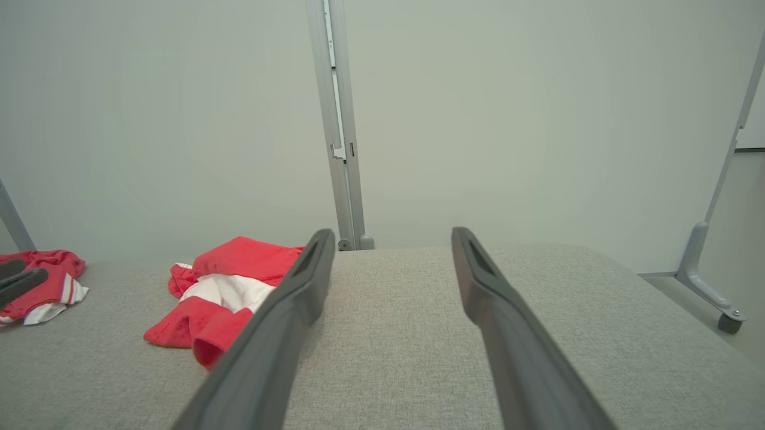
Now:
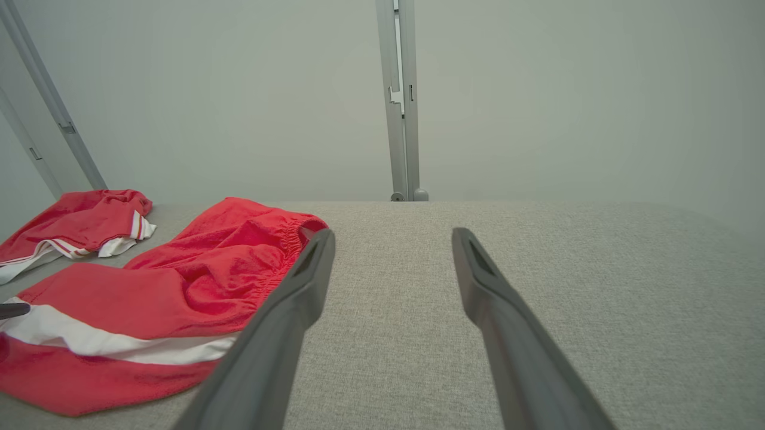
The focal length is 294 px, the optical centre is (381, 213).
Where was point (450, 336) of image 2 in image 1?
[371, 380]
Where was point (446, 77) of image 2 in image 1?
[380, 138]
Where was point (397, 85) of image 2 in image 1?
[339, 142]
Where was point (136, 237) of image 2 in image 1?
[67, 302]
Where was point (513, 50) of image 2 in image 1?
[434, 116]
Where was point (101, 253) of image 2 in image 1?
[28, 320]
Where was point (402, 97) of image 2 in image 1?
[344, 153]
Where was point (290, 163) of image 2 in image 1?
[236, 215]
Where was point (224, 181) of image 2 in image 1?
[166, 235]
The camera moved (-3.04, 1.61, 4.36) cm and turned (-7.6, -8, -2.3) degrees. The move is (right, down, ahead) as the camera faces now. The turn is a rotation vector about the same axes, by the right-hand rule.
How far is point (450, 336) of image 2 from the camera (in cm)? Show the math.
In image 1: (371, 380)
Lens distortion: small
Corrected for the turn = (371, 380) rotated by (7.6, 8, 2.3) degrees = (406, 333)
Shift in x = 406 − 450 = -44 px
Pixels from centre = 406 − 381 = 25 px
Depth = (focal length × move right − pixels from centre × move ahead) / shift = (294 × (-3.04) − 25 × 4.36) / (-44) = (-893.76 − 109) / (-44) = -1002.76 / (-44) = 22.8 cm
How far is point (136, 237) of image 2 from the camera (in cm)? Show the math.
In image 1: (67, 302)
Lens distortion: too large to triangulate
Estimated depth ≈ 39.9 cm
